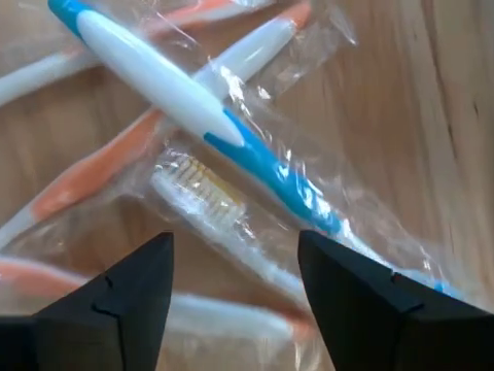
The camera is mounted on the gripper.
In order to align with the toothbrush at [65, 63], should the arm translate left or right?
Left.

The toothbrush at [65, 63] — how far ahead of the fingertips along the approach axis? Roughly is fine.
Approx. 27 mm.

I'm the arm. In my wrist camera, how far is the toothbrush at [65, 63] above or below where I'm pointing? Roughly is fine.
55 mm up.

